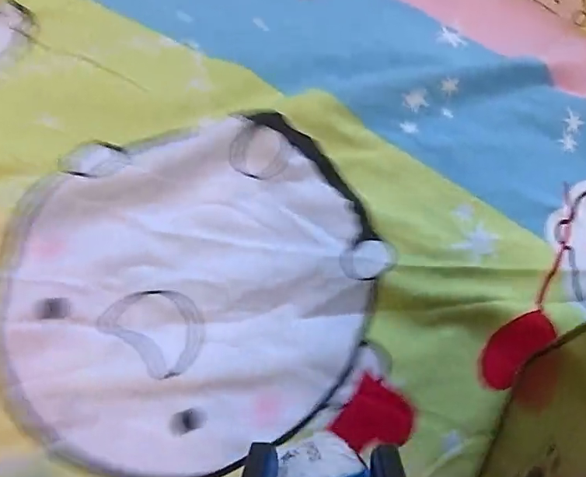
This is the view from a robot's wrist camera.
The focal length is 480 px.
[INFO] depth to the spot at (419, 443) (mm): 154
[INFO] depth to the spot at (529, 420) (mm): 136
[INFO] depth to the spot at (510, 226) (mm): 196
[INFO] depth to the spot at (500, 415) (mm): 161
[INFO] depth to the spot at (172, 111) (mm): 198
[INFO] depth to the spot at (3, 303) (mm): 154
